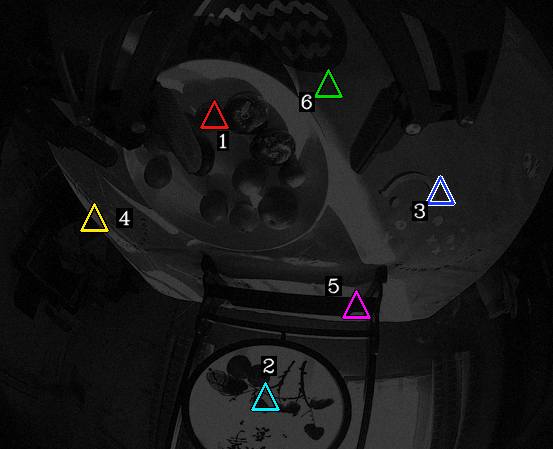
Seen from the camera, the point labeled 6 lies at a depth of 0.153 m.
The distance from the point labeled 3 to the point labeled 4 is 0.681 m.
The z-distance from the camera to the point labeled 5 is 0.378 m.
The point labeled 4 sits 0.385 m from the camera.
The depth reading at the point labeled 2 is 0.287 m.
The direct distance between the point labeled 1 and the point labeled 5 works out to 0.392 m.
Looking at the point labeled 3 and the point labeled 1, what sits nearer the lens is the point labeled 1.
